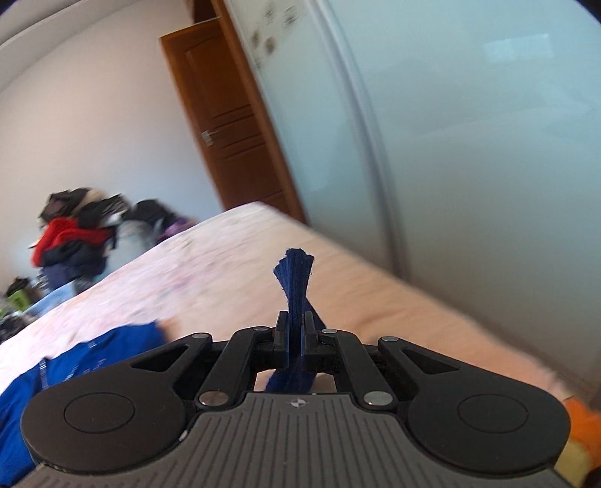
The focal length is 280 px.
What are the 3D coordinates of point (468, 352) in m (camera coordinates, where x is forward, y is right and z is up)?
(0.156, 0.116, -0.069)

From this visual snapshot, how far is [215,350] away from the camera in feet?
0.278

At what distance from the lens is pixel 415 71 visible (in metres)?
0.421

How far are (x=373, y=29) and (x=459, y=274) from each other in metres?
0.581

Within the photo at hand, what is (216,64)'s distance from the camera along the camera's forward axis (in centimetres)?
206.0

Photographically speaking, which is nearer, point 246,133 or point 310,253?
point 310,253

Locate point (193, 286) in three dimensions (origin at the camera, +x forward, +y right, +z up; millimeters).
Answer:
(400, -157, -54)

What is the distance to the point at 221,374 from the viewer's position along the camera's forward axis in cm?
6.6

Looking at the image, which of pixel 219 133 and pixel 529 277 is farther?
pixel 219 133

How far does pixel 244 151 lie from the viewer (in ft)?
7.870

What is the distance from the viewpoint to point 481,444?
1.43 inches

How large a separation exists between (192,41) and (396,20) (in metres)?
2.417

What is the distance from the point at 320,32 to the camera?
1.875ft

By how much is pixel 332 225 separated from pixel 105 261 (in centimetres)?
165.8

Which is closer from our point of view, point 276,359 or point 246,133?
point 276,359

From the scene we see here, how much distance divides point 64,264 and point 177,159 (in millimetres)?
1330

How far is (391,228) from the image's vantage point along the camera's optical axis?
781mm

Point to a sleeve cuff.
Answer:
[295, 277]
